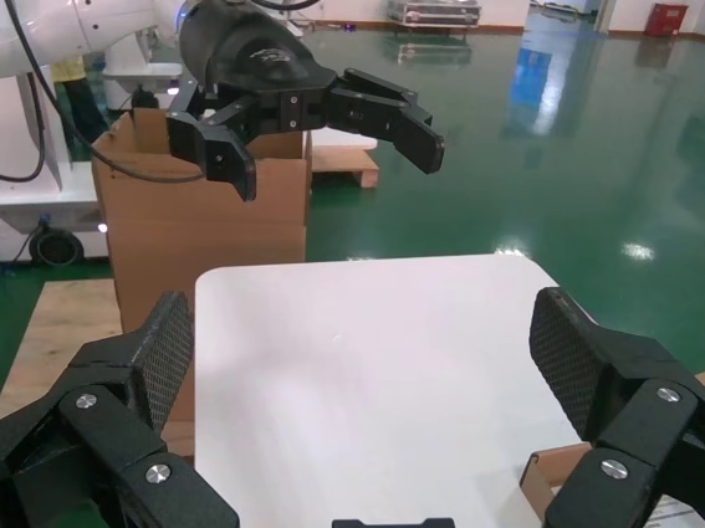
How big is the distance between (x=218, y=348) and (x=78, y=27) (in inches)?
16.33

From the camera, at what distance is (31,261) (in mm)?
2446

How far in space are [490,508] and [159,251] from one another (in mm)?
832

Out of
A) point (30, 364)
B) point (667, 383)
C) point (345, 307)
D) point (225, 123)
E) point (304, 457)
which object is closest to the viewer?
point (667, 383)

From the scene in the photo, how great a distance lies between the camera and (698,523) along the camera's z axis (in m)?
0.543

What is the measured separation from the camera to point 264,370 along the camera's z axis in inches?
27.44

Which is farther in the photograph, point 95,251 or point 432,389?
point 95,251

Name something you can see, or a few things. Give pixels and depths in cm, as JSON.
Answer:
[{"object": "tall cardboard carton", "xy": [174, 232], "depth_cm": 109.4}]

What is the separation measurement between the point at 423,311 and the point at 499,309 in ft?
0.375

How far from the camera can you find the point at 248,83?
0.329 meters

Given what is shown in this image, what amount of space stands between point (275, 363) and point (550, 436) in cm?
34.5

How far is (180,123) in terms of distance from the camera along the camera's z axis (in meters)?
0.292

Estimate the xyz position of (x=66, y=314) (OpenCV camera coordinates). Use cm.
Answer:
(-115.5, 20.6, 213.4)

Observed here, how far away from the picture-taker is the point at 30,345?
195.9cm

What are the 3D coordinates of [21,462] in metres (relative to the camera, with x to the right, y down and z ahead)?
(-0.056, 0.034, 0.089)

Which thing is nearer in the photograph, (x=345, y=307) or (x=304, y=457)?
(x=304, y=457)

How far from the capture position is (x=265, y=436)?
1.988 feet

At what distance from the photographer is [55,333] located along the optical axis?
6.657 ft
